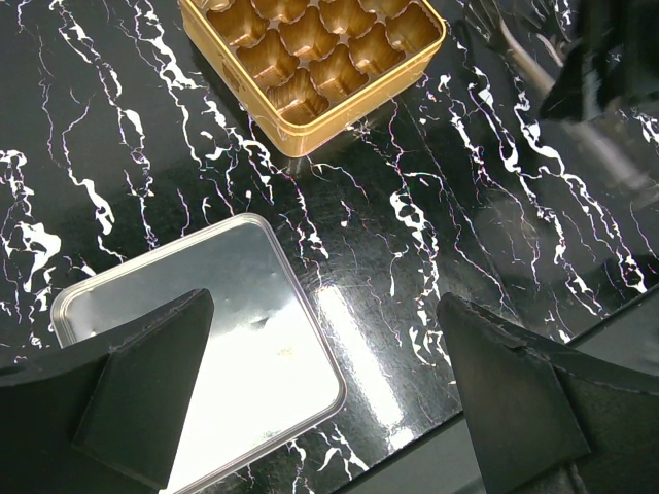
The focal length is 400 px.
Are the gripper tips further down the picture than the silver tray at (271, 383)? no
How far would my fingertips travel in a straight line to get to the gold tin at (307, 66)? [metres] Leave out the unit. 0.253
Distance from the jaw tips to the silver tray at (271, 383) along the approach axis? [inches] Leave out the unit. 1.9
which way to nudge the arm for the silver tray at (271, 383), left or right left
